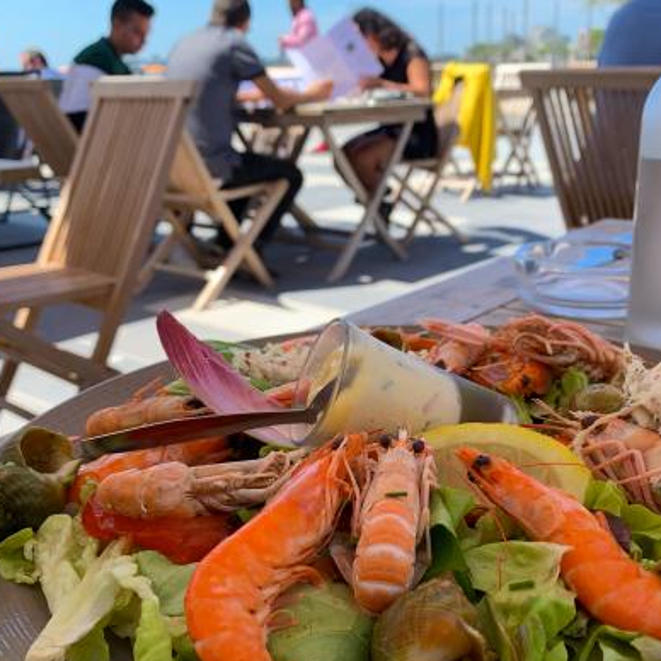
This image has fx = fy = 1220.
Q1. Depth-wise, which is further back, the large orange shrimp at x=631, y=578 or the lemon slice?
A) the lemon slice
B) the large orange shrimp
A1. A

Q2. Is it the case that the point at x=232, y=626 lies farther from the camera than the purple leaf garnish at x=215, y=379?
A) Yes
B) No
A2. B

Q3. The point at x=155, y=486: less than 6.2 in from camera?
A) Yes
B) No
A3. B

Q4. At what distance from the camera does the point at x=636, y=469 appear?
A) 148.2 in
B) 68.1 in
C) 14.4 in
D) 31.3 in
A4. C

